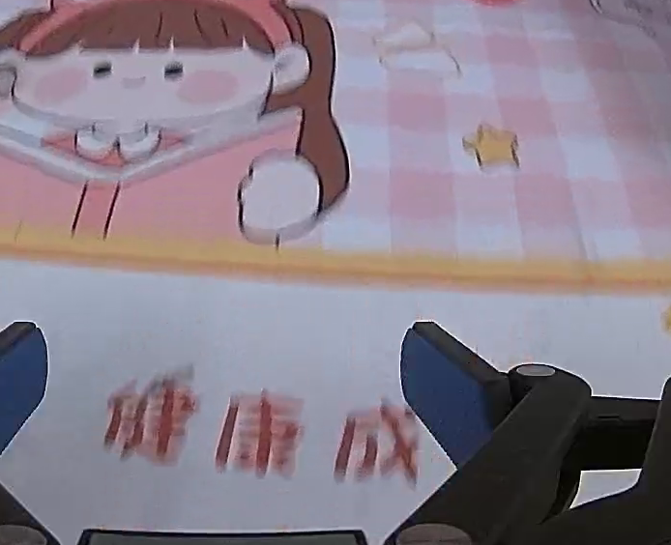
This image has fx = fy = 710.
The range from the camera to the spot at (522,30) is 36.4 cm.
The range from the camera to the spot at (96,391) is 23.0 cm.
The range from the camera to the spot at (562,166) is 30.1 cm.
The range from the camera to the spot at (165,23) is 36.0 cm.
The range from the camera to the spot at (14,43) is 34.7 cm.
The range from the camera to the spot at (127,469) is 21.4 cm.
